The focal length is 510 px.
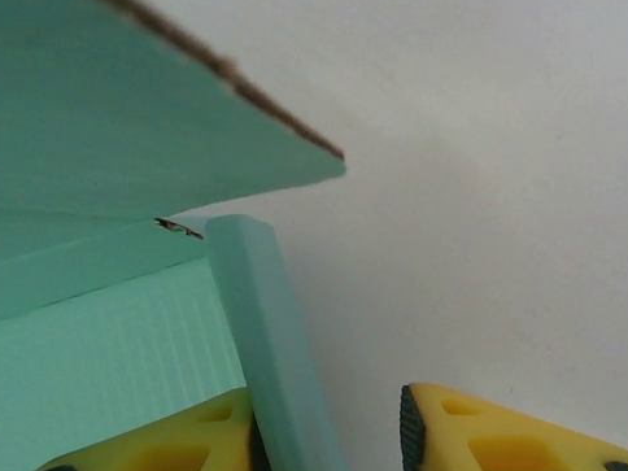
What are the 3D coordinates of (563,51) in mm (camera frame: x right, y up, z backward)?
(58, 42, -112)

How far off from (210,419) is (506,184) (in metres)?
0.082

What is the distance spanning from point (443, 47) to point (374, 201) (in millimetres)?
40

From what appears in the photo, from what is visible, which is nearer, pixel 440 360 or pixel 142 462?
pixel 142 462

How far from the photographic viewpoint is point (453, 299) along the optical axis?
0.121 m

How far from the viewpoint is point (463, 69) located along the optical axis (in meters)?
0.116

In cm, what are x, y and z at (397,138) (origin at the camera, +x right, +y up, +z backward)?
(2.0, 2.3, -12.0)

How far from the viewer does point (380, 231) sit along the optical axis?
4.83 inches

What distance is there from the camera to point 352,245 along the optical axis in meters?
0.124

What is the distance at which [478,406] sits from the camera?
0.079 meters

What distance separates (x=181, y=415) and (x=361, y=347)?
0.184 ft

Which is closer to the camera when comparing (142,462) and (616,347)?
(142,462)

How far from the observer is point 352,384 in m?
0.127

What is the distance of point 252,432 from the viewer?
0.074 meters

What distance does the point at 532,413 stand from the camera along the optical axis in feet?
0.392

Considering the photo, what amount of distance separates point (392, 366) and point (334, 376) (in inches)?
0.58

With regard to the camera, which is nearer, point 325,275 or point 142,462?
point 142,462
